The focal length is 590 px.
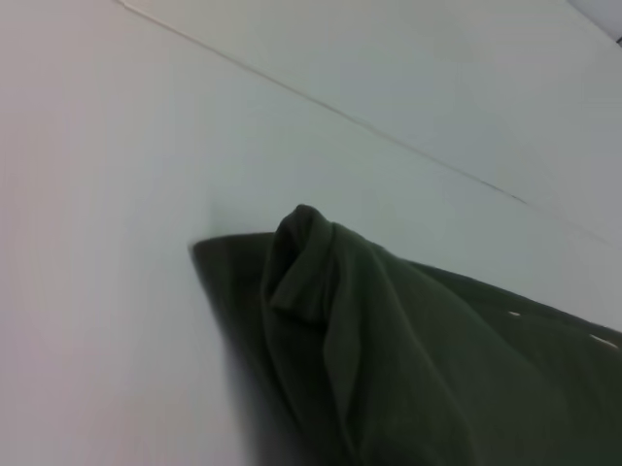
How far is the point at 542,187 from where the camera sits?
476mm

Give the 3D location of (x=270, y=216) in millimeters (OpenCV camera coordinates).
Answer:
(-15, -9, 267)

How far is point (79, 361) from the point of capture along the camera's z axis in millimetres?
182

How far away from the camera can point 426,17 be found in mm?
536

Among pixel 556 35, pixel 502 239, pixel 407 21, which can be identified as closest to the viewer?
pixel 502 239

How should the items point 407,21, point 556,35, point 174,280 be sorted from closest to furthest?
point 174,280 < point 407,21 < point 556,35

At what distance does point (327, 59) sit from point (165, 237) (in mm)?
204

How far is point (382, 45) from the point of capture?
0.446 m

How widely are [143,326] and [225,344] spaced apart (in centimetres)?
3.2

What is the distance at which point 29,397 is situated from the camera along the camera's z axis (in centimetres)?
16.8

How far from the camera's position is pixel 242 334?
0.724 feet

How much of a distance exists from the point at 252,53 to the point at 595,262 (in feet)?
0.996

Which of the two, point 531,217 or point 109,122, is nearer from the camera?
point 109,122

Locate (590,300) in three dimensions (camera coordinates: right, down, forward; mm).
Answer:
(197, 44, 411)

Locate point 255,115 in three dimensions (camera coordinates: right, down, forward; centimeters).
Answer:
(-2.5, -6.2, 30.3)

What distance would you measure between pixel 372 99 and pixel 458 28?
0.785 feet

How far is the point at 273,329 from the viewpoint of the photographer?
8.93 inches

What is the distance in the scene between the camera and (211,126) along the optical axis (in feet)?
0.912

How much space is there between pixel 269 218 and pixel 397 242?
0.272 feet

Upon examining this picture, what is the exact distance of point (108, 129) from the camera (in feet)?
0.785

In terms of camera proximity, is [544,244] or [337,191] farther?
[544,244]

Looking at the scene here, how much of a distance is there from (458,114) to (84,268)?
0.340 m

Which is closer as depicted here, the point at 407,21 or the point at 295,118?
the point at 295,118
